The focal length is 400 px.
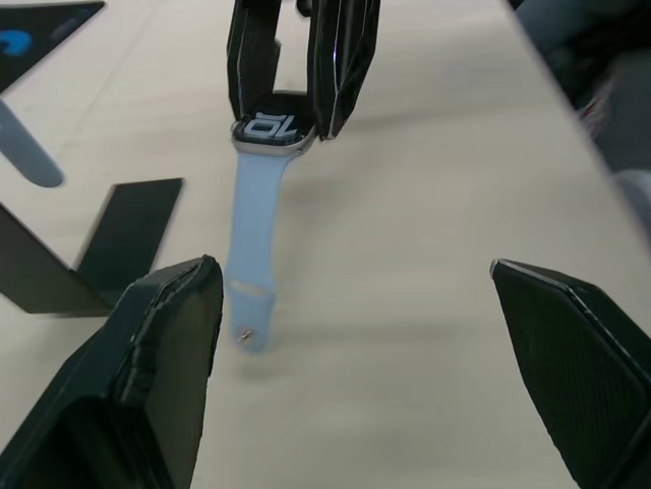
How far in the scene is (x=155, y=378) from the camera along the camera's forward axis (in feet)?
0.194

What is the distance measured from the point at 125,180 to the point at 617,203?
32.1 cm

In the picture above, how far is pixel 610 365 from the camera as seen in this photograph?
0.062m

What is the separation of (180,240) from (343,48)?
156 millimetres

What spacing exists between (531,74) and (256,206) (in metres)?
0.270

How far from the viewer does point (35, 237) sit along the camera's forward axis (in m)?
0.162

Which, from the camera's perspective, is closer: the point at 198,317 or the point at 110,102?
the point at 198,317

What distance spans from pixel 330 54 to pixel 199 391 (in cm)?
11.8

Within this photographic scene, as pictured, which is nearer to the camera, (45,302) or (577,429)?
(577,429)

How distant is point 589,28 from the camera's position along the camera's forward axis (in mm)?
882

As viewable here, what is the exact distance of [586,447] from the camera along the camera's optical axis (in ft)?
0.224

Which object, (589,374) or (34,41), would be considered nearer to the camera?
(589,374)

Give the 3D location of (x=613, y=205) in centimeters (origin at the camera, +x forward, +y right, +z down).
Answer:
(22.0, 16.5, -2.1)

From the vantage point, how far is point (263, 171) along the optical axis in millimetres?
159

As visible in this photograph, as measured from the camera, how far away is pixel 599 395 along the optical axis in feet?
0.212

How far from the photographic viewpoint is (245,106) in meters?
0.173

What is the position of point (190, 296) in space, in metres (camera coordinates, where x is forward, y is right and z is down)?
(0.075, -0.025, 0.010)
